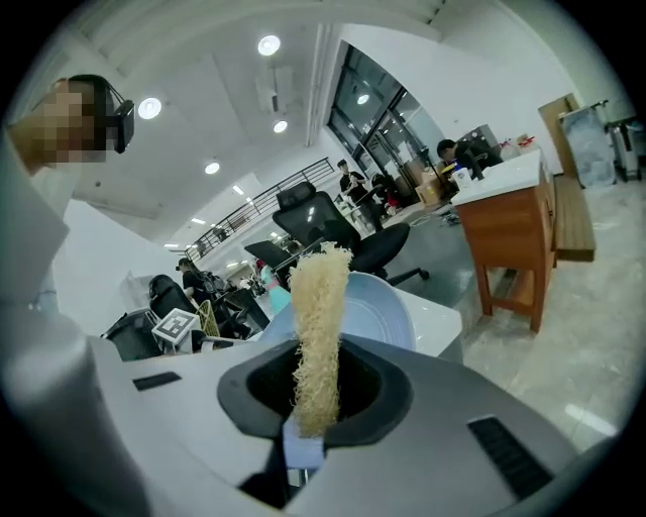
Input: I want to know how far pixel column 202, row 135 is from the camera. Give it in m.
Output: Approximately 3.255 m
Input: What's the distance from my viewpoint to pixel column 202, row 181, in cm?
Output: Approximately 470.2 cm
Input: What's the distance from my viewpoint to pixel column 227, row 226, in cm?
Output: Approximately 592.8 cm
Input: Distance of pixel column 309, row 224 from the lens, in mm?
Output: Approximately 1098 mm
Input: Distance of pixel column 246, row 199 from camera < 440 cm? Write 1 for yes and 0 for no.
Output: 0
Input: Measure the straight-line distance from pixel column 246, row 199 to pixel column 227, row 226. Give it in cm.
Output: Approximately 145.1 cm
